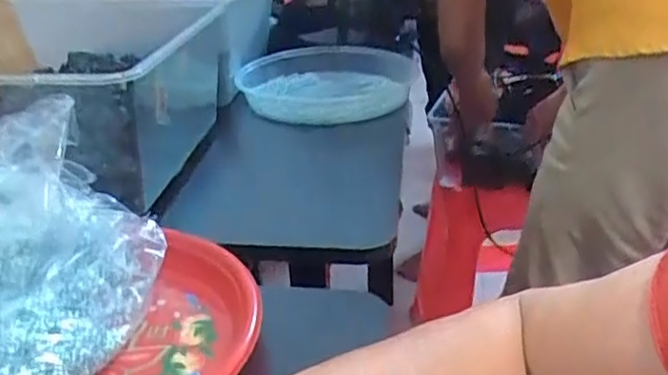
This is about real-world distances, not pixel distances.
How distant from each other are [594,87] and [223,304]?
1.426 ft

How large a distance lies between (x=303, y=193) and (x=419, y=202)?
51.83 inches

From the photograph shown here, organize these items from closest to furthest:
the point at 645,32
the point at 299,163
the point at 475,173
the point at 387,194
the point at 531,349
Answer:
the point at 531,349, the point at 645,32, the point at 299,163, the point at 387,194, the point at 475,173

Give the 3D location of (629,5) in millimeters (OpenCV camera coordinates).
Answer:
(272, -168, 612)

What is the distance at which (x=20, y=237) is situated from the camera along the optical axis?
17.66 inches

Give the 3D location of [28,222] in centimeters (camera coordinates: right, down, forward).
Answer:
(-20.7, 2.3, 45.0)

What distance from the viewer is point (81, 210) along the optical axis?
0.448 m

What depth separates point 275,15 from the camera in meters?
1.089

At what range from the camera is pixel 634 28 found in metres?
0.615

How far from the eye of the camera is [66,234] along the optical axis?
45.0 centimetres

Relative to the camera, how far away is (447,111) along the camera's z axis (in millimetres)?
1348

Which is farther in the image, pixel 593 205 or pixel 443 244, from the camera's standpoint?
pixel 443 244

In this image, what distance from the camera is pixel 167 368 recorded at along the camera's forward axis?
0.414 m

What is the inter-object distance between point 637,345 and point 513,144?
39.55 inches

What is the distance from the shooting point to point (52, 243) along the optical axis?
44.9 cm

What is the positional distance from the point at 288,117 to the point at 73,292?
1.331 ft

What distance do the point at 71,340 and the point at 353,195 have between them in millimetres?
523

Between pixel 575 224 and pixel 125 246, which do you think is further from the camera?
pixel 575 224

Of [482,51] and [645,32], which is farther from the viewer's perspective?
[482,51]

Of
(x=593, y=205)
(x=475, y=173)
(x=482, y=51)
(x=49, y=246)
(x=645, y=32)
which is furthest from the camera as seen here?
(x=475, y=173)

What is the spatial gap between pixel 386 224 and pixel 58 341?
63.4cm

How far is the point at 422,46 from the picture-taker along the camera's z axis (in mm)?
1471

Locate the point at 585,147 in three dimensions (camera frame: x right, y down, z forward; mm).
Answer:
(254, -41, 672)
